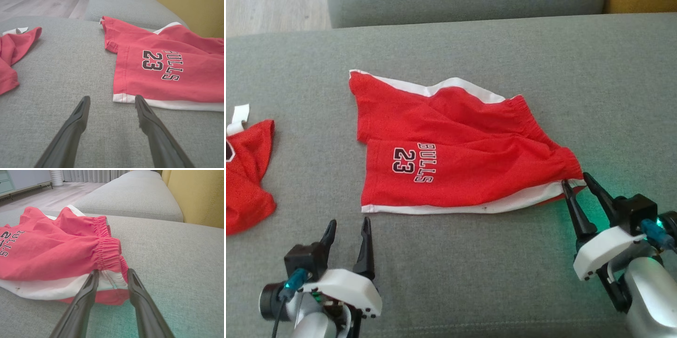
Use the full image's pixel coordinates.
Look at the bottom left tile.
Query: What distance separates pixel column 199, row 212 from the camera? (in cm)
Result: 44.9 centimeters
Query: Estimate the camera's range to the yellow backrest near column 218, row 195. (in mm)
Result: 379 millimeters
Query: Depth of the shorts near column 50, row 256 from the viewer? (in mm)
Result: 128 millimeters
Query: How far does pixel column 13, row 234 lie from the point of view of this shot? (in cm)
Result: 20.6 centimeters
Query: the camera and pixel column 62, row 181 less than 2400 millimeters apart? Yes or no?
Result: No
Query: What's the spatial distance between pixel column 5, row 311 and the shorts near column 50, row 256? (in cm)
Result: 9.0 centimeters
